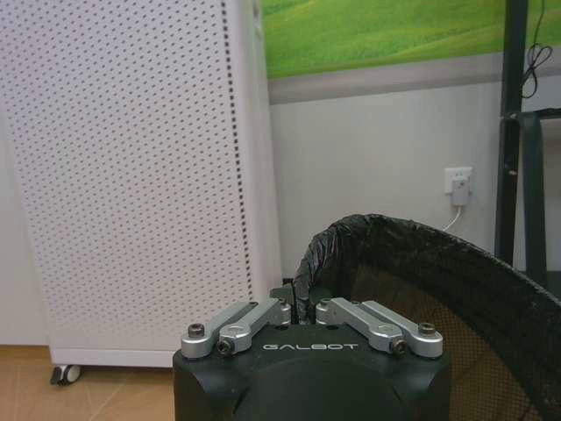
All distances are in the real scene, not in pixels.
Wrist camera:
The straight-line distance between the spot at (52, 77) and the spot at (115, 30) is 7 inches.
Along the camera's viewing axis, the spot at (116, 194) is 29 inches out.
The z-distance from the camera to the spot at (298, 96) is 45 inches.
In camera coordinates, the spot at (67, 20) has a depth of 27 inches.
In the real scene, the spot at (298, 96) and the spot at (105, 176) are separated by 27 inches, point to point.
